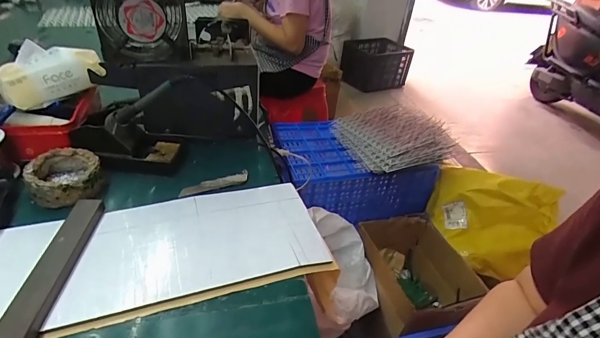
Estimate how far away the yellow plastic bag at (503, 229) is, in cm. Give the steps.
Edges: (429, 199), (557, 225)
Actual span ≈ 44.2 cm
Span in pixels = √((557 − 429)² + (225 − 199)²) = 131 px
Focal length ≈ 350 px
Distance = focal length × actual span ÷ span in pixels = 350 × 44.2 ÷ 131 = 118.1 cm
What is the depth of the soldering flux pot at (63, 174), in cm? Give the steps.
Edges: (22, 177), (103, 177)
Actual span ≈ 11.0 cm
Span in pixels = 103 − 22 = 81 px
Distance = focal length × actual span ÷ span in pixels = 350 × 11.0 ÷ 81 = 47.5 cm
